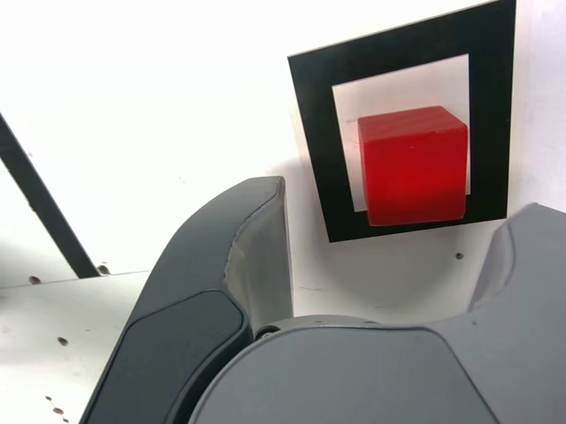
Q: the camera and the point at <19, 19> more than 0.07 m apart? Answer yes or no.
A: yes
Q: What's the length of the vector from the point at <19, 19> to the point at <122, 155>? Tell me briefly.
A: As the crow flies, the point at <19, 19> to the point at <122, 155> is 8.0 cm.
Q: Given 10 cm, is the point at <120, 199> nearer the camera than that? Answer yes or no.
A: no
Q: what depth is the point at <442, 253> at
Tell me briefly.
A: The distance from the camera to the point at <442, 253> is 20.2 cm.
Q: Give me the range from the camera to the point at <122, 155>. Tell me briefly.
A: Along the camera's viewing axis, the point at <122, 155> is 20.2 cm out.
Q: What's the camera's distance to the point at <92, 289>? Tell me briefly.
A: The camera is separated from the point at <92, 289> by 25.9 cm.
